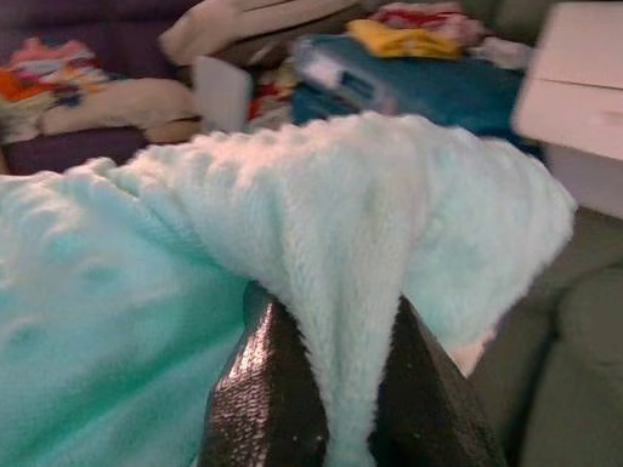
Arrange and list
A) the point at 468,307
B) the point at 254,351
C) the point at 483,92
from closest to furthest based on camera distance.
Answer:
the point at 254,351, the point at 468,307, the point at 483,92

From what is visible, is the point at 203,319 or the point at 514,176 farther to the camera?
the point at 514,176

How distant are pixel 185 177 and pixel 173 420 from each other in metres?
0.048

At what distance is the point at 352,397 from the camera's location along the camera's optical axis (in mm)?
60

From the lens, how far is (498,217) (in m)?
0.117

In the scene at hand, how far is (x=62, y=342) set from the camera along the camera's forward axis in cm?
8.6

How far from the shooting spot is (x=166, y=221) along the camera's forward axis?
0.100 metres

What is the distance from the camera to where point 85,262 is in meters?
0.096

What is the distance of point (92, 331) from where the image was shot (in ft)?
0.290

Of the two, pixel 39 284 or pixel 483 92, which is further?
pixel 483 92

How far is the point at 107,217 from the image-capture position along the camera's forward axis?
107 millimetres

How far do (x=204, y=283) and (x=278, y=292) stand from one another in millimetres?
32

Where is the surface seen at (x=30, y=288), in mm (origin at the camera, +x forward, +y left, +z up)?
(94, 56, -11)

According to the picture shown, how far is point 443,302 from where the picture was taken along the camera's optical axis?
0.112 m

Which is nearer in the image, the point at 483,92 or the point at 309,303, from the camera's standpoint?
the point at 309,303

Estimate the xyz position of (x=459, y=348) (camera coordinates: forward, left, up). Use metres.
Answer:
(0.114, -0.034, -0.026)

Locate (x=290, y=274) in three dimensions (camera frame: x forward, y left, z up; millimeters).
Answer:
(68, 3, -6)

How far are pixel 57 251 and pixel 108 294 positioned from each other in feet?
0.059

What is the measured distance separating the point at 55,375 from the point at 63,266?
0.023 metres

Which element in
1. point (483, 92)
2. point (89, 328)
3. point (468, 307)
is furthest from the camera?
point (483, 92)

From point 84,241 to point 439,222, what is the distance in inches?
2.95

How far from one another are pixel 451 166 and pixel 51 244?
0.089m

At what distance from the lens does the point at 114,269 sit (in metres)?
0.095
